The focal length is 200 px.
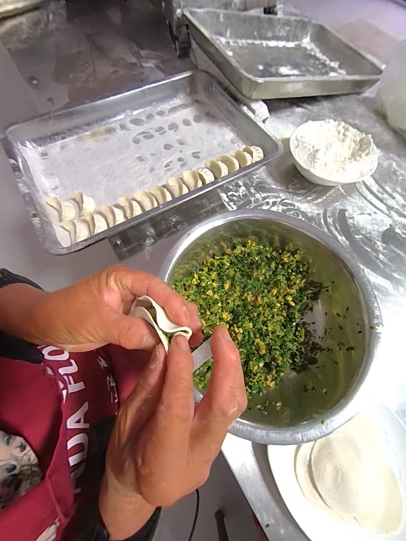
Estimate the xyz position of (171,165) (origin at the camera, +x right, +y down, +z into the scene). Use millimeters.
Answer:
(-69, -231, 433)

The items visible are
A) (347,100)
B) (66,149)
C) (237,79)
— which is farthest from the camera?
(347,100)

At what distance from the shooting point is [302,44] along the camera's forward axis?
1.962 feet

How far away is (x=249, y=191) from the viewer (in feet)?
1.36

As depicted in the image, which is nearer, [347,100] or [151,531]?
[151,531]

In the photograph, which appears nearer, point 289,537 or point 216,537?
point 289,537

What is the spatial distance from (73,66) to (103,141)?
1.127 ft

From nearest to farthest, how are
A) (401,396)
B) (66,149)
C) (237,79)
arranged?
(401,396) < (237,79) < (66,149)

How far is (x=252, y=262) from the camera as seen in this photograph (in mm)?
312

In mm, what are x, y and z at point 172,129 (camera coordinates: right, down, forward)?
(-73, -339, 473)

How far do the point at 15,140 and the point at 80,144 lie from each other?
11.9 cm

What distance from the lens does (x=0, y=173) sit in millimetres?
1745

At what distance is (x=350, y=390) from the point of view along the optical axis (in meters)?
0.22

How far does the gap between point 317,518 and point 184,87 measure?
0.81 meters

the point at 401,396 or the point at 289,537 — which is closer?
the point at 289,537

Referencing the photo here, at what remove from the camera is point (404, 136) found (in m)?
0.48

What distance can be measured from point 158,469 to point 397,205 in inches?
22.70

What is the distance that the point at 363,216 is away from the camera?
395 millimetres

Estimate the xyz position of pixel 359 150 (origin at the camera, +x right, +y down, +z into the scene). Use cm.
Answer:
(32.4, -24.8, 40.9)

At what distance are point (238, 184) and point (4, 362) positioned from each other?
17.16 inches

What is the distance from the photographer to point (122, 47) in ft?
2.03

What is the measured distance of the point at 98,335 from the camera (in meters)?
0.14

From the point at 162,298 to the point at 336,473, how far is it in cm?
30.6
